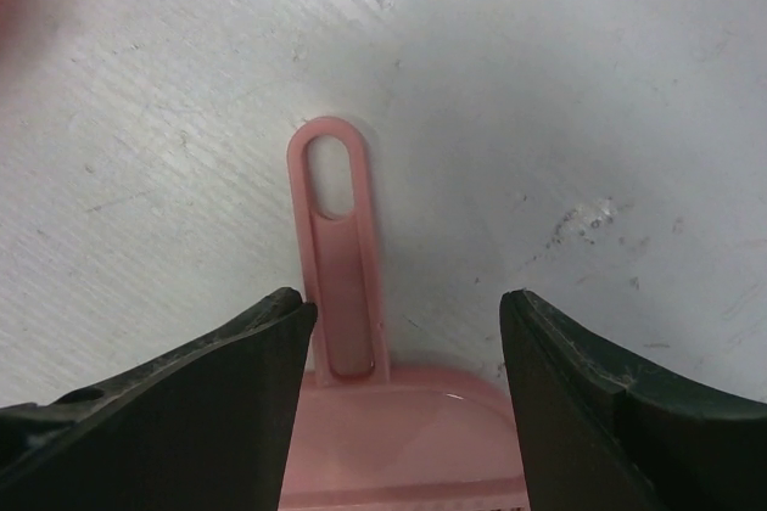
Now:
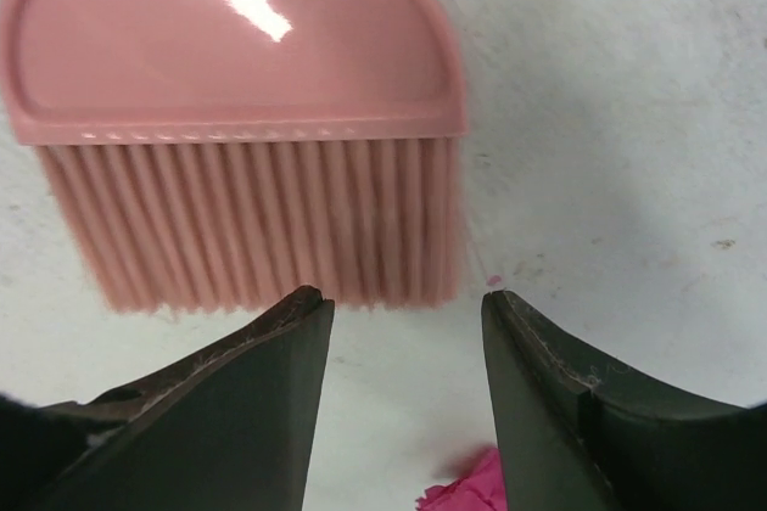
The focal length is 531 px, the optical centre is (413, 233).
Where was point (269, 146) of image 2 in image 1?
out of view
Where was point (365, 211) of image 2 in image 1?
out of view
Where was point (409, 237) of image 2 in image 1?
out of view
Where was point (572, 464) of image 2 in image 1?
on the gripper
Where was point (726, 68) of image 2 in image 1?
out of view
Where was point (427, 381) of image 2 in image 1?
out of view
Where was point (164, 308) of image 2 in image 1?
out of view
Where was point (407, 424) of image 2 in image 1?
out of view
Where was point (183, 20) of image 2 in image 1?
out of view
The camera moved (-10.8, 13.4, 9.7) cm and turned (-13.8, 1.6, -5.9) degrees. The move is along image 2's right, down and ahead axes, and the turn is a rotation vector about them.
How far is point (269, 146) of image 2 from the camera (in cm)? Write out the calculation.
Match in image 1: out of view, so can't triangulate
Depth by eye ≈ 14.7 cm
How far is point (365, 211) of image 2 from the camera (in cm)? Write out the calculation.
Match in image 1: out of view, so can't triangulate
Depth by eye ≈ 15.8 cm
